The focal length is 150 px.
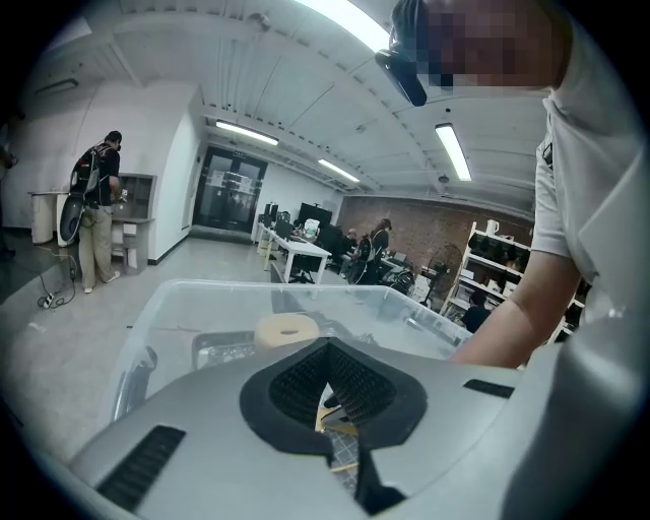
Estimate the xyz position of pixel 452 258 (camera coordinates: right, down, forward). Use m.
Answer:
(2.705, -0.044, 2.678)

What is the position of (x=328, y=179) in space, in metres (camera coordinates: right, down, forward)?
(0.148, -2.683, 4.692)

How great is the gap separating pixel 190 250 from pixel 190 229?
134.2 centimetres

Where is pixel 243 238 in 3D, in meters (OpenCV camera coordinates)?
(-2.586, -0.719, 4.549)

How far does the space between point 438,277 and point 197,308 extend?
9.185ft

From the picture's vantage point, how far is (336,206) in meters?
5.720

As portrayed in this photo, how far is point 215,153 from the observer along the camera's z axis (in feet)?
10.720

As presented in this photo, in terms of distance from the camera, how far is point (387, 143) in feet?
7.393

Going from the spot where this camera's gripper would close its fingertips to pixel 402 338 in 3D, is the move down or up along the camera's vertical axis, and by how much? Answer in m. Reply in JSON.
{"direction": "down", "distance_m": 0.204}

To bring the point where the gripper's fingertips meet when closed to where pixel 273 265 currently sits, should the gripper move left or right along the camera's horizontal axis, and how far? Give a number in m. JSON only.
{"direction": "left", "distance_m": 0.299}

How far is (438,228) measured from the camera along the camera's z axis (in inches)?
117.48

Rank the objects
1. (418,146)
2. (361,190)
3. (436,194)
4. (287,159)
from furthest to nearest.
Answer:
(361,190) → (287,159) → (436,194) → (418,146)

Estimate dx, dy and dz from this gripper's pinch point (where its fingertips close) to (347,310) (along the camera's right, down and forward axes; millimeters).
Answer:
(63, 95, 331)

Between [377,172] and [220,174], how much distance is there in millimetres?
4382

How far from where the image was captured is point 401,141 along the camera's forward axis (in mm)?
1925

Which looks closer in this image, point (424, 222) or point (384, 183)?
point (424, 222)

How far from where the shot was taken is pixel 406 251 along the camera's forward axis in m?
3.567

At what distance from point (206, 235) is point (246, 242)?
47.77 inches

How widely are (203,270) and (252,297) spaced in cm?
260.8

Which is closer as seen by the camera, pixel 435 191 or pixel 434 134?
pixel 434 134

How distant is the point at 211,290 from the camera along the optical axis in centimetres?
24.5

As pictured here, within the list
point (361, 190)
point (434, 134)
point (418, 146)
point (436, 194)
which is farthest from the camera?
point (361, 190)

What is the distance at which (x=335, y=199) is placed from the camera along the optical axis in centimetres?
560.5

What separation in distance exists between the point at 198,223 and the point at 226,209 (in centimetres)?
94.3

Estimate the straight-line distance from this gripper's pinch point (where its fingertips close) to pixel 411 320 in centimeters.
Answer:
44.8

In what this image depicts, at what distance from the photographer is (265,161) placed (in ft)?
13.565

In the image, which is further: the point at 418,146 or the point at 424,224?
the point at 424,224
